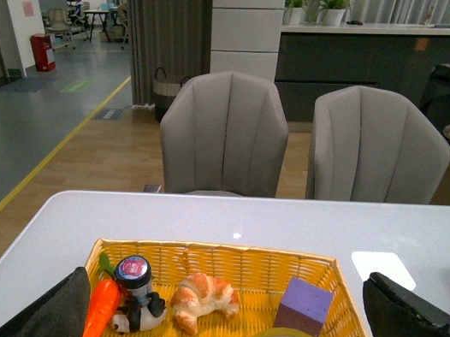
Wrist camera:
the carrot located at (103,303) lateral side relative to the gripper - left
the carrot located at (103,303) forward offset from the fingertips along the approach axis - 9.8 in
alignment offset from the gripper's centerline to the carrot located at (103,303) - left by 4.9 in and down by 10.3 in
